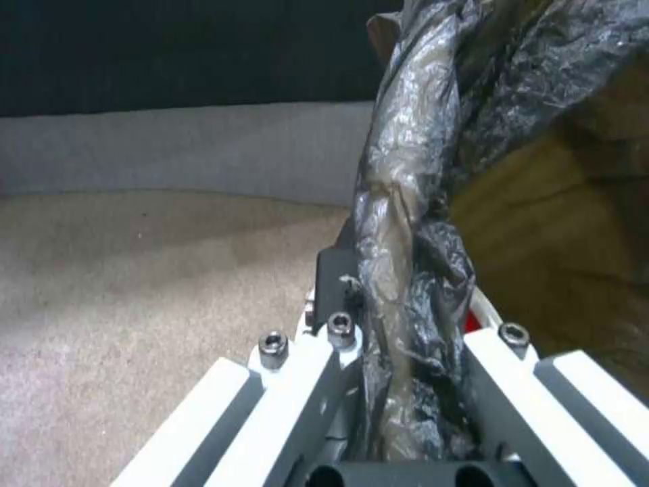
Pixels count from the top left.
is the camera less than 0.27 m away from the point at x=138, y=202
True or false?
False.
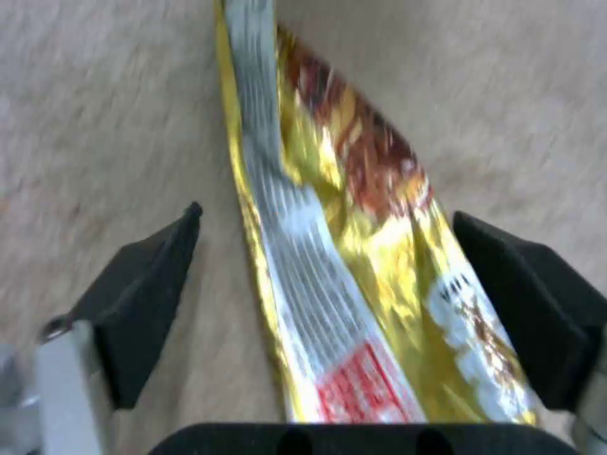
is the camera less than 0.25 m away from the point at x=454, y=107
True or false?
True.
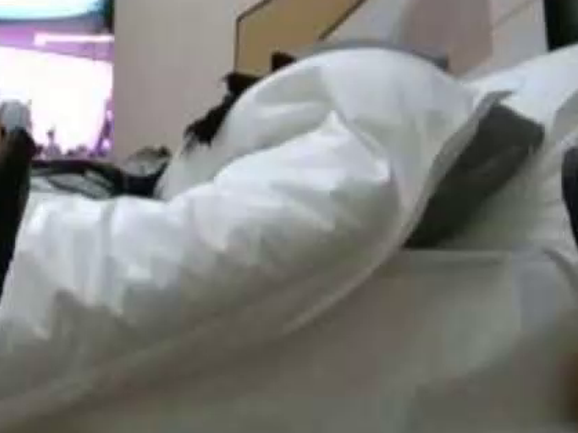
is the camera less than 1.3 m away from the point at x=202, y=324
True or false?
True.
